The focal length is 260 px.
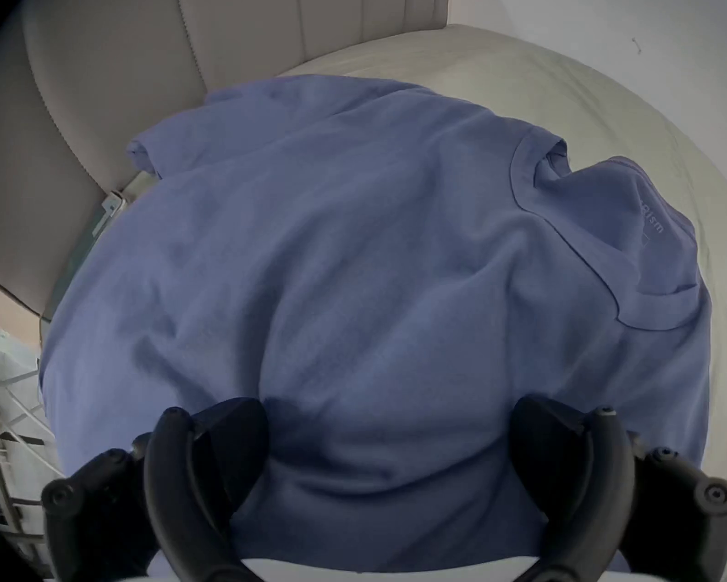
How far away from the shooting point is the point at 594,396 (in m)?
0.102

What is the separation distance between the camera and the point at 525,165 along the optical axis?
0.522 ft

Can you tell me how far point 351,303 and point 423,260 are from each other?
4.7cm

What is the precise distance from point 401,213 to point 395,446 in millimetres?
129

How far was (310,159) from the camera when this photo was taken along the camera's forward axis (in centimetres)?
17.7

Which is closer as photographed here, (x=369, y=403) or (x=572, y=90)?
(x=369, y=403)

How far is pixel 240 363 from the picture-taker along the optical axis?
13.2 centimetres

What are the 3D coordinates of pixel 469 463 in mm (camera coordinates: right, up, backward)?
(51, -88, -105)

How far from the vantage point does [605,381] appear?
4.01 inches

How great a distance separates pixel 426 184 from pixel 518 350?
4.66 inches

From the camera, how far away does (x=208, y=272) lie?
0.502 feet

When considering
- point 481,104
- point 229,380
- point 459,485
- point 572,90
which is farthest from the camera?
point 572,90

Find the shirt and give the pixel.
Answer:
(376, 243)

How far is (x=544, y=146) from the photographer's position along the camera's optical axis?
0.161 metres

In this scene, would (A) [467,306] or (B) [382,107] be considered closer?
(A) [467,306]

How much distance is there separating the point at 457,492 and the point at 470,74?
0.371m

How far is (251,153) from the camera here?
19.0cm

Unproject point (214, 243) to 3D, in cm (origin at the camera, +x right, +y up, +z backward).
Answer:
(-10.4, 3.2, -16.2)
